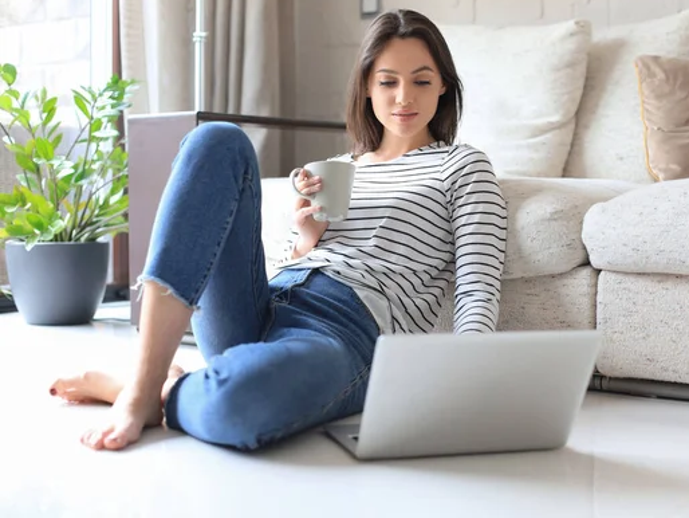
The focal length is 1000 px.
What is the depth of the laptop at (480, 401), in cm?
133.8
